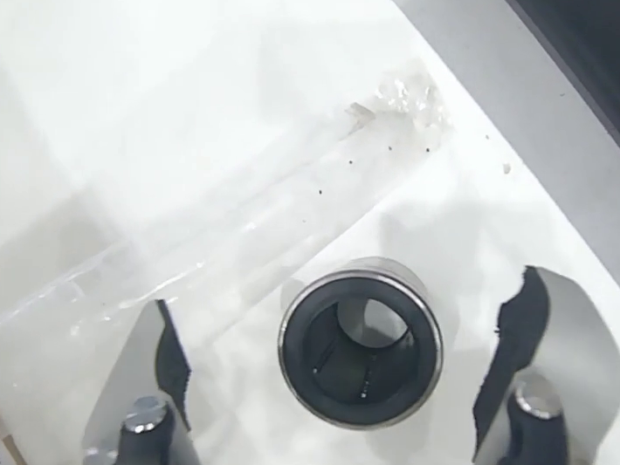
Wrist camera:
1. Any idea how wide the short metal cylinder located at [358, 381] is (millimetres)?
The short metal cylinder located at [358, 381]: about 51mm.
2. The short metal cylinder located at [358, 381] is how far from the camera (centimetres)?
14.8cm, roughly.
